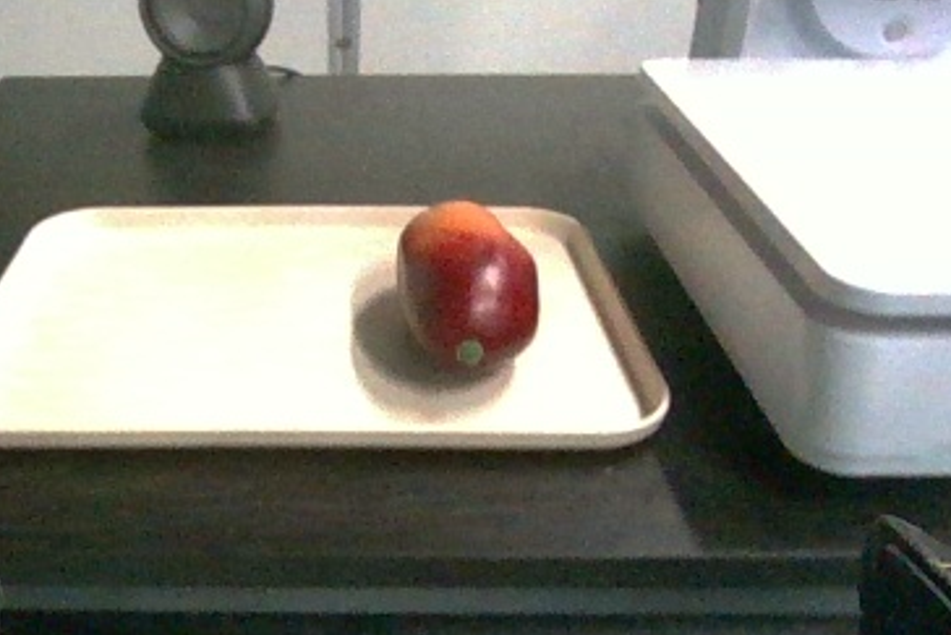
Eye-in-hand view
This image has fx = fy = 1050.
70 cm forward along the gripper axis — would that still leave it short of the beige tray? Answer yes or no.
No.
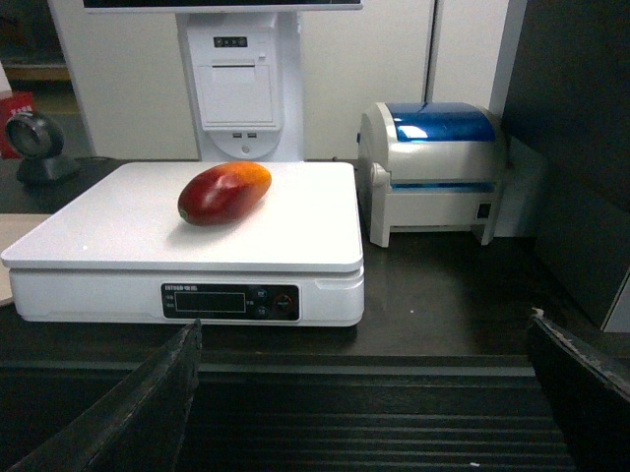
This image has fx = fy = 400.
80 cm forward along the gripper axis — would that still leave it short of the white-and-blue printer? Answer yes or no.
No.
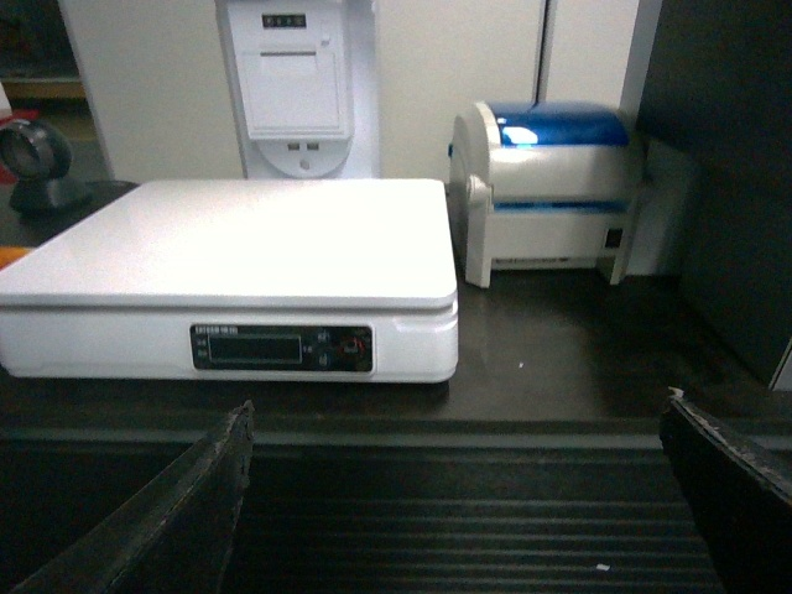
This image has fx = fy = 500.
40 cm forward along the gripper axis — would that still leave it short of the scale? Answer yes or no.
No.
